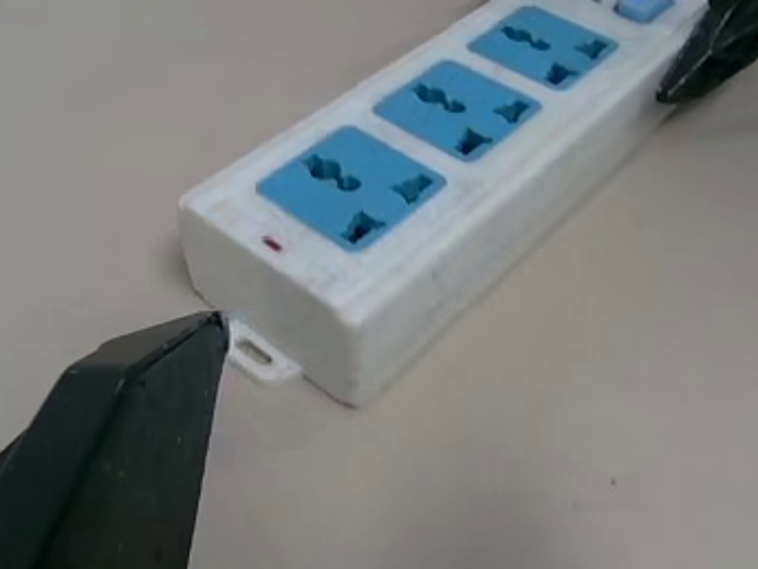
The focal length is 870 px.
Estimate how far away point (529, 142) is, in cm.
22.2
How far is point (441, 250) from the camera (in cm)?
19.7
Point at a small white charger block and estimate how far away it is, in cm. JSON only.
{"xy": [366, 223], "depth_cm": 20.2}
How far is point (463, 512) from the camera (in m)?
0.179
